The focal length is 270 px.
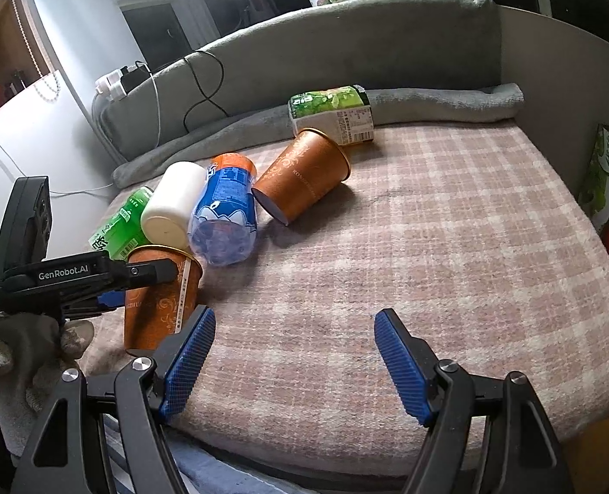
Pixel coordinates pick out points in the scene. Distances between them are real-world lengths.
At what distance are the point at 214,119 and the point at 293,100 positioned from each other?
0.224 metres

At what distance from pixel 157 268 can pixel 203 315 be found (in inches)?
4.07

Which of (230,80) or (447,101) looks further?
(230,80)

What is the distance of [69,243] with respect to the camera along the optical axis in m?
0.443

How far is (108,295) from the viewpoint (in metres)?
0.193

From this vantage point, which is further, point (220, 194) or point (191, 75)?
point (191, 75)

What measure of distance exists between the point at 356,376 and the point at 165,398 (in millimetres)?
129

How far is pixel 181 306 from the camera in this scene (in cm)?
18.9

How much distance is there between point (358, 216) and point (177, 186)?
0.674 feet

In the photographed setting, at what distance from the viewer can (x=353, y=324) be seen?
183mm

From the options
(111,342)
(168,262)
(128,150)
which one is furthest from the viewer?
(128,150)

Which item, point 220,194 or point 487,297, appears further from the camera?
point 220,194

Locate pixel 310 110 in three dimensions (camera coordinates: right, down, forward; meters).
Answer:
(0.009, -0.162, 0.289)

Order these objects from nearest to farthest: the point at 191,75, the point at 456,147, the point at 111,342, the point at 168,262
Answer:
the point at 168,262, the point at 111,342, the point at 456,147, the point at 191,75

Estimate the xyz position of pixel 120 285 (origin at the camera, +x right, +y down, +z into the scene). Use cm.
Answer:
(-12.3, 2.7, 14.8)

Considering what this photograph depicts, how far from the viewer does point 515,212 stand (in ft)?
0.639

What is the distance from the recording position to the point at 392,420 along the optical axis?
0.131 meters

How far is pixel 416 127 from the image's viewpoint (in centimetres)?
33.4

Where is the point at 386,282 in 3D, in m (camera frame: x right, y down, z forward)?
(0.063, 0.027, 0.197)

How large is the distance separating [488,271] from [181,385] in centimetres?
21.0

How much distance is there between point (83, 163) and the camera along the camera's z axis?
47.3 cm

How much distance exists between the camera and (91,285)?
124mm

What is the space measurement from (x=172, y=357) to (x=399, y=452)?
0.453ft
